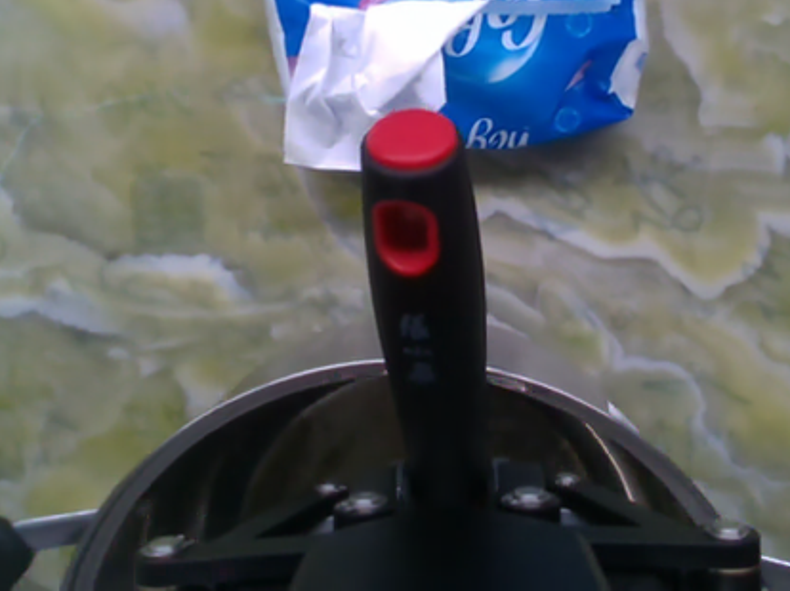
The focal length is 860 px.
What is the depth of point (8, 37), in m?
0.369
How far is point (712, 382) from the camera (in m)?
0.400
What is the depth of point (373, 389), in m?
0.390
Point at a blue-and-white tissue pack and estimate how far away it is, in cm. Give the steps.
Pixel: (453, 8)
Edge pixels: (271, 37), (645, 37)
Size in pixels = 645 - 271 = 374 px
Physical size ~ 14.5 cm
Distance = focal length * physical size / size in pixels = 860 * 14.5 / 374 = 33.3 cm
